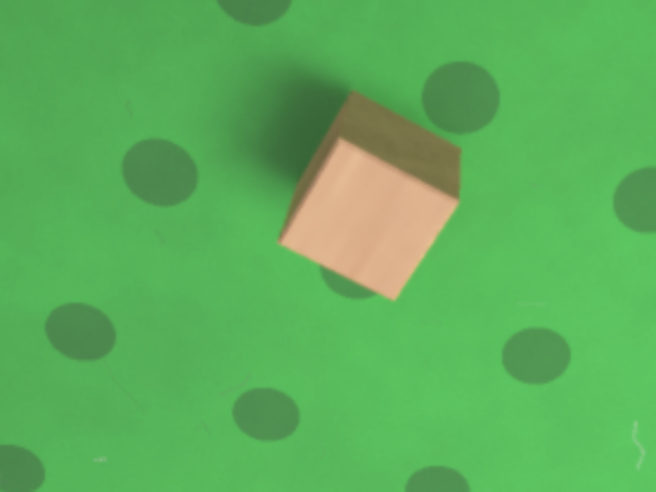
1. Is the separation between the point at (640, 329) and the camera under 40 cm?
yes
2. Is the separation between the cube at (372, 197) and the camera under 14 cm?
no
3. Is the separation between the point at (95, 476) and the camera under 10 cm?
no
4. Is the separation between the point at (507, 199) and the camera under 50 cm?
yes
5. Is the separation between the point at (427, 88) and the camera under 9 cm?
no
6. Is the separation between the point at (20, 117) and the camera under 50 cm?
yes
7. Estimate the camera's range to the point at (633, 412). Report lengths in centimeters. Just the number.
24
